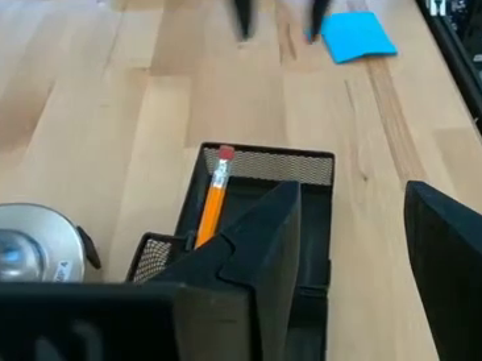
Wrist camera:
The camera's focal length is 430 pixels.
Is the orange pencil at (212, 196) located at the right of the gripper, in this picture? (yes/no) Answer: no
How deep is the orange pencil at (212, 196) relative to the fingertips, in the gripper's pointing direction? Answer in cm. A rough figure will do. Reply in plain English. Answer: Only counting the approach direction, the orange pencil at (212, 196) is forward of the fingertip plane by 9 centimeters.
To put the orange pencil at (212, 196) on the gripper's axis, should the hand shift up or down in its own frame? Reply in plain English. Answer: For pointing at the orange pencil at (212, 196), the required vertical shift in the end effector's frame is down.
